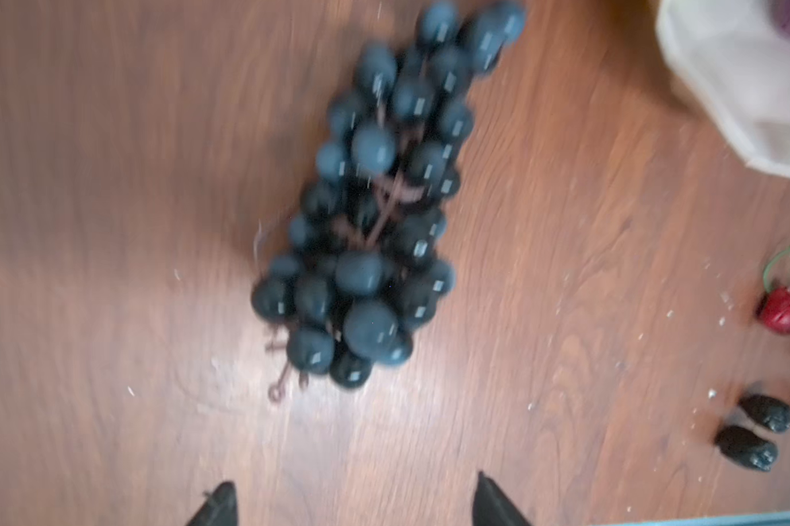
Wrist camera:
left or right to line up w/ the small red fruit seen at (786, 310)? Pretty sure it's right.
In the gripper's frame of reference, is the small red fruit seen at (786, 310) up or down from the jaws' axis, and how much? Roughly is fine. Shift 6 centimetres down.
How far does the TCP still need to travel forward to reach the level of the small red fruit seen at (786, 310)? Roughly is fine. About 18 centimetres along the axis.
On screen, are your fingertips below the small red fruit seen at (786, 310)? Yes.
